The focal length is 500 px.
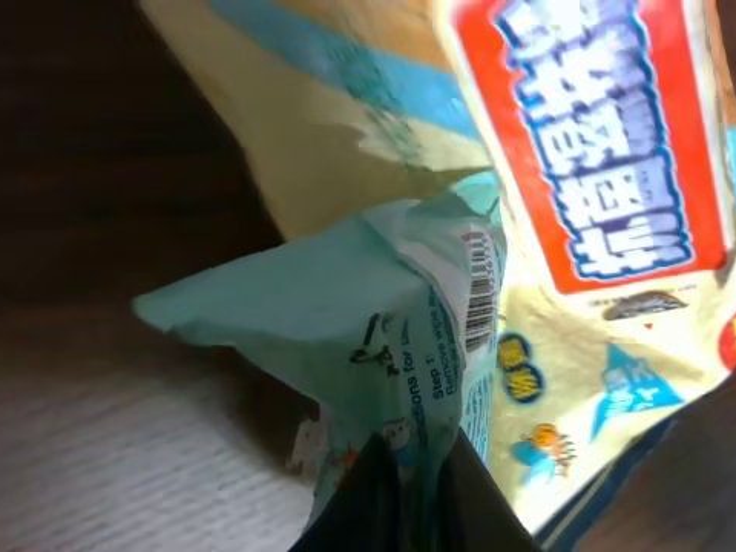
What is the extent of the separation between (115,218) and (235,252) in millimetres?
30

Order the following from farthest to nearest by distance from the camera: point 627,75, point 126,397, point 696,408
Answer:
point 696,408 → point 126,397 → point 627,75

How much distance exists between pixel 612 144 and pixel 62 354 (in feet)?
0.45

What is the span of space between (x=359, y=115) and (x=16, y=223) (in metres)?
0.08

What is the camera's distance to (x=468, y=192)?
11.1cm

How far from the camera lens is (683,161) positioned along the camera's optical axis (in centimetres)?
9.9

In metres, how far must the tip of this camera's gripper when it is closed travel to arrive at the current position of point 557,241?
0.06

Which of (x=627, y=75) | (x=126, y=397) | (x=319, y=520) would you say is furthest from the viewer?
(x=126, y=397)

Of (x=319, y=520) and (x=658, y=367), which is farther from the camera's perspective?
(x=658, y=367)

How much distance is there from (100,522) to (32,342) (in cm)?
4.9

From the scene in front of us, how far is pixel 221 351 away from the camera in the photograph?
141 mm

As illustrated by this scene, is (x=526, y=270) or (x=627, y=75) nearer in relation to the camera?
(x=627, y=75)

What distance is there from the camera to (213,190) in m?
0.14

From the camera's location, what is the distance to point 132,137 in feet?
0.42

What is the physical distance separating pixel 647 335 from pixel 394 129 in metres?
0.09

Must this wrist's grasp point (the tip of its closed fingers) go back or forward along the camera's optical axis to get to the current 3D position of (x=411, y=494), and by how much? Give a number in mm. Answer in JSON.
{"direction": "back", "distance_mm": 18}

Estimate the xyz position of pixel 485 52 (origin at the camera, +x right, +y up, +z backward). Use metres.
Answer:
(0.023, 0.043, -0.095)

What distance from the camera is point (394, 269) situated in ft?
0.29

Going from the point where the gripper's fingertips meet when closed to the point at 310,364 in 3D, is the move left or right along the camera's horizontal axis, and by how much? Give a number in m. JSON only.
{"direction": "left", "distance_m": 0.018}

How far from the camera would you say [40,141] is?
0.401ft

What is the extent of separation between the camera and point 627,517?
20.3 cm

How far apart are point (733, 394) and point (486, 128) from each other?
211mm

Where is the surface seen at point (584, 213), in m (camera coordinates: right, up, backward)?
(0.051, 0.015, -0.113)

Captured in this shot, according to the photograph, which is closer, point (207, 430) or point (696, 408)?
point (207, 430)

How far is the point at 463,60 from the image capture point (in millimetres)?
97

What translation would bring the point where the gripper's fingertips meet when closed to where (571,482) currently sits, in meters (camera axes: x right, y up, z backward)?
(0.053, -0.028, -0.049)

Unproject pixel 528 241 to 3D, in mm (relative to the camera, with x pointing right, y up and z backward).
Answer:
(40, 9, -120)
